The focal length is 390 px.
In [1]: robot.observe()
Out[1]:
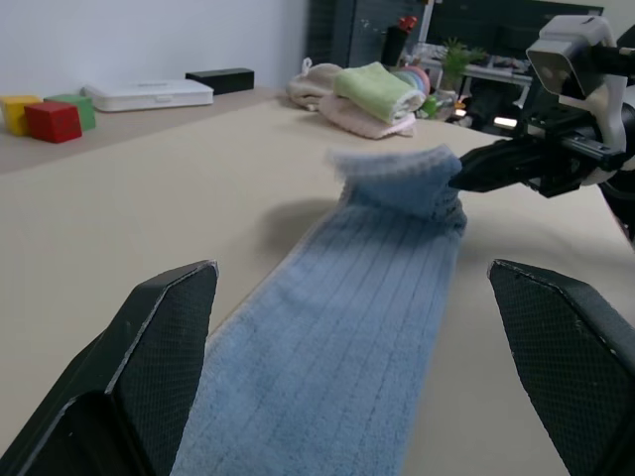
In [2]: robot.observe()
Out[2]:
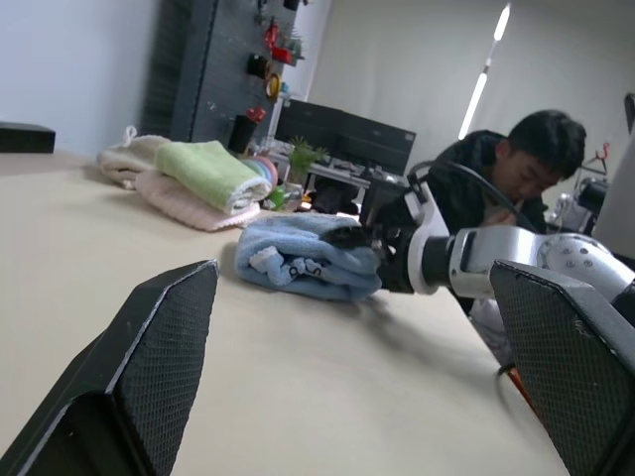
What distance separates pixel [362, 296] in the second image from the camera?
About 0.400m from the camera.
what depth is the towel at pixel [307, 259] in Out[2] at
It's roughly 0.382m from the lens.
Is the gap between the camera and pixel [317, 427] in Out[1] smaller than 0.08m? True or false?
False
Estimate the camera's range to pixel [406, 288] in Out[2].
Depth: 0.370m.
